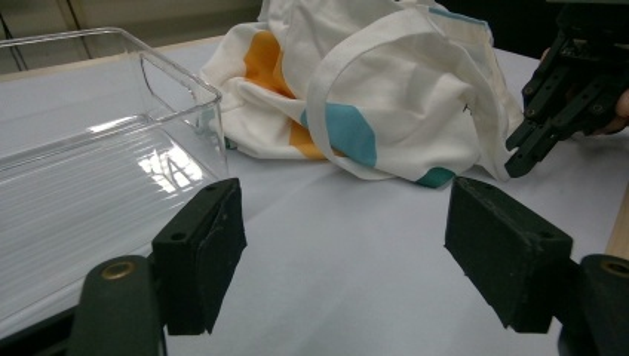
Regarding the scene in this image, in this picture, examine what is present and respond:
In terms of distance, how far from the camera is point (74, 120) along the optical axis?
280mm

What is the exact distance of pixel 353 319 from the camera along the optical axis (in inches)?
6.52

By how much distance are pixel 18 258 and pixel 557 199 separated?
0.361 metres

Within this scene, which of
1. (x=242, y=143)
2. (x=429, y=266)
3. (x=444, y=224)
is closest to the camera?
(x=429, y=266)

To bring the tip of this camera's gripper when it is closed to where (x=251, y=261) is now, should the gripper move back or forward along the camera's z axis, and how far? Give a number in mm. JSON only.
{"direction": "forward", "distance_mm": 73}

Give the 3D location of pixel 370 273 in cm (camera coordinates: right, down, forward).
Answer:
(3.2, 5.5, 18.7)

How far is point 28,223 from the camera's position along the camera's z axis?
0.194 meters

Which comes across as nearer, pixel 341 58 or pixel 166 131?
pixel 166 131

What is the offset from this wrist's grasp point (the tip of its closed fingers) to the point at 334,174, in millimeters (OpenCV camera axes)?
(6, -11, 139)

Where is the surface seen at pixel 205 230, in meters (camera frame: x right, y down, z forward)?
(-0.026, 0.012, 0.076)

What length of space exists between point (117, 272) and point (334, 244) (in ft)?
0.481

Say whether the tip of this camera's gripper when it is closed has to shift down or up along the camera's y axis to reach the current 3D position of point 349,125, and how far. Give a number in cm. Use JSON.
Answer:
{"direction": "up", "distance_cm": 4.6}

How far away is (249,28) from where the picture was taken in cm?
31.9

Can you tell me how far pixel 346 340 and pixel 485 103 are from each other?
0.620 ft

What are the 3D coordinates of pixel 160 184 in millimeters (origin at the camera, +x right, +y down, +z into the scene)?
(-109, 5, 228)

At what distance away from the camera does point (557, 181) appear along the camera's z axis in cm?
26.6

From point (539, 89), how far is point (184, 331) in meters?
0.306

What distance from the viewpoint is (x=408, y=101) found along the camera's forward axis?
0.236m

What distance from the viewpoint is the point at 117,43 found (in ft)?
0.813

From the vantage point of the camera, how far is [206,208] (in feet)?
0.268

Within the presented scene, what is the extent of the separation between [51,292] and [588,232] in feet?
1.101

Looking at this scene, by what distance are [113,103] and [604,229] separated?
0.403 meters

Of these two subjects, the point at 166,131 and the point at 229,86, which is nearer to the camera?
the point at 166,131

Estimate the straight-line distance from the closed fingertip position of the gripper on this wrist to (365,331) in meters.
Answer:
0.086

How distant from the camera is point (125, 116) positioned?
292 mm

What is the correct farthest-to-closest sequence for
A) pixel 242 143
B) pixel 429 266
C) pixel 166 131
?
pixel 242 143 → pixel 429 266 → pixel 166 131

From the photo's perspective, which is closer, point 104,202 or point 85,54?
point 104,202
